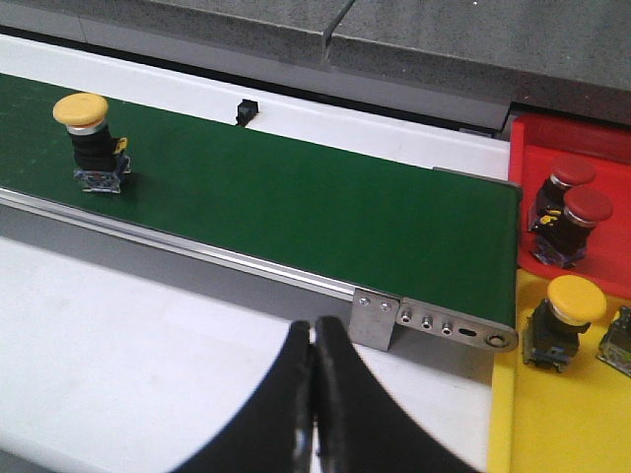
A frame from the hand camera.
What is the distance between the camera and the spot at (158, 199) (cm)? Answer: 40 cm
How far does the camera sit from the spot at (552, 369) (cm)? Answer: 38 cm
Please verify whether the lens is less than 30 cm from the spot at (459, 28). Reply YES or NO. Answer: NO
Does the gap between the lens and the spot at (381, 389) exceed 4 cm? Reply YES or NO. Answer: YES
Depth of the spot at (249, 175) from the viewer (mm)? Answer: 422 mm
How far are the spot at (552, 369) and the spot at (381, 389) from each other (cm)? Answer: 35 cm
